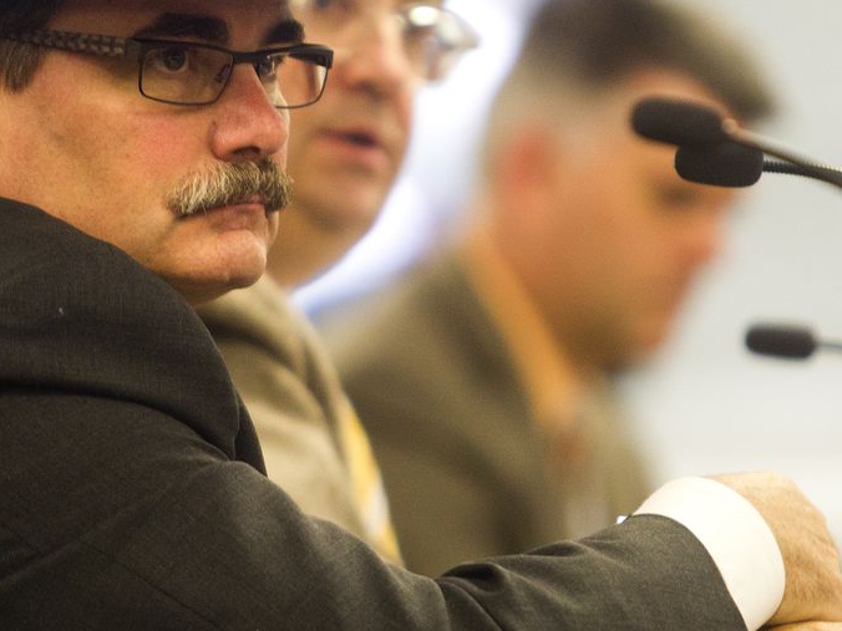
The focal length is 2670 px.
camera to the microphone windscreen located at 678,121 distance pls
119.6 centimeters

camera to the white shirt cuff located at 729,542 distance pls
112.5 centimeters

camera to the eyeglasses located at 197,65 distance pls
119.9 centimeters

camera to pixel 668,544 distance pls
111.8 centimeters

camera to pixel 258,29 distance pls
121.9 centimeters

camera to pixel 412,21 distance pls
171.8 centimeters

